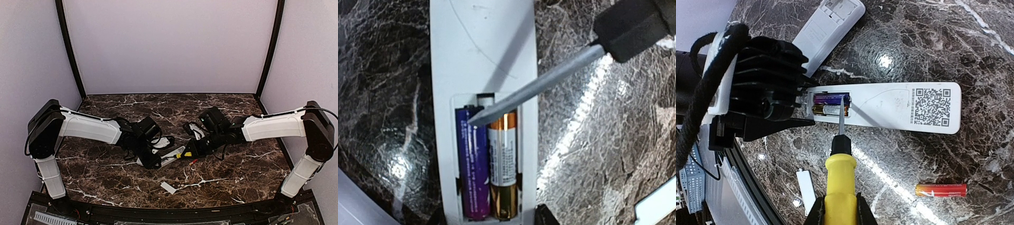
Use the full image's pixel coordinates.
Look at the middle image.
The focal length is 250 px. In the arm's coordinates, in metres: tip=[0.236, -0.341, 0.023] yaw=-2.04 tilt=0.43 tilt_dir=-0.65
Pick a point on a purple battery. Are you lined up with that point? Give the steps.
Purple battery: at (475, 165)
Spot straight below the gripper: (492, 217)
Offset right in the picture ≈ -0.006 m
Offset up in the picture ≈ 0.027 m
Picture right, in the arm's axes = (cos(yaw), sin(yaw)) = (cos(-2.04), sin(-2.04)) = (-0.452, -0.892)
Picture up, in the arm's axes = (-sin(yaw), cos(yaw)) = (0.892, -0.452)
Move = offset right × picture right + offset up × picture up = -0.006 × (-0.452, -0.892) + 0.027 × (0.892, -0.452) = (0.027, -0.007) m
New position = tip + move = (0.236, -0.341) + (0.027, -0.007) = (0.263, -0.348) m
Distance to move = √(0.027² + (-0.007)²) = 0.028 m
Lined up (within 0.02 m)? 0.028 ≥ 0.02, so no
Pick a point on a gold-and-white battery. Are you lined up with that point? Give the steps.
Gold-and-white battery: at (503, 165)
Spot straight below the gripper: (492, 217)
Offset right in the picture ≈ 0.003 m
Offset up in the picture ≈ 0.026 m
Picture right, in the arm's axes = (cos(yaw), sin(yaw)) = (cos(-2.04), sin(-2.04)) = (-0.452, -0.892)
Picture up, in the arm's axes = (-sin(yaw), cos(yaw)) = (0.892, -0.452)
Move = offset right × picture right + offset up × picture up = 0.003 × (-0.452, -0.892) + 0.026 × (0.892, -0.452) = (0.022, -0.014) m
New position = tip + move = (0.236, -0.341) + (0.022, -0.014) = (0.258, -0.355) m
Distance to move = √(0.022² + (-0.014)²) = 0.026 m
Lined up (within 0.02 m)? 0.026 ≥ 0.02, so no
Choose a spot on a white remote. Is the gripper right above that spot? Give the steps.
White remote: at (481, 19)
Spot straight below the gripper: (492, 217)
Offset right in the picture ≈ -0.004 m
Offset up in the picture ≈ 0.076 m
Picture right, in the arm's axes = (cos(yaw), sin(yaw)) = (cos(-2.04), sin(-2.04)) = (-0.452, -0.892)
Picture up, in the arm's axes = (-sin(yaw), cos(yaw)) = (0.892, -0.452)
Move = offset right × picture right + offset up × picture up = -0.004 × (-0.452, -0.892) + 0.076 × (0.892, -0.452) = (0.070, -0.031) m
New position = tip + move = (0.236, -0.341) + (0.070, -0.031) = (0.306, -0.372) m
Distance to move = √(0.070² + (-0.031)²) = 0.077 m
Lined up (within 0.02 m)? 0.077 ≥ 0.02, so no
